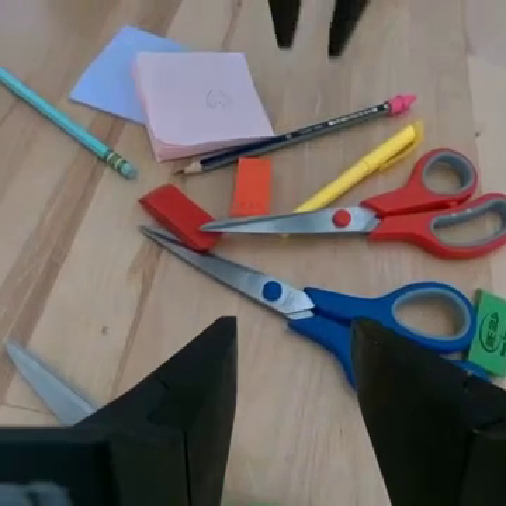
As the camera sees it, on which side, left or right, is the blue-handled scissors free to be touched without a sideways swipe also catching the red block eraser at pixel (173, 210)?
right
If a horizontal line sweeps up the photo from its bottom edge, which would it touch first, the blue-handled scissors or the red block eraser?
the blue-handled scissors
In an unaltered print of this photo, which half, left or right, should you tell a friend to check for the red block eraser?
left
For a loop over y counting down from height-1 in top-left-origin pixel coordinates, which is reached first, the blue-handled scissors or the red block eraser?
the blue-handled scissors
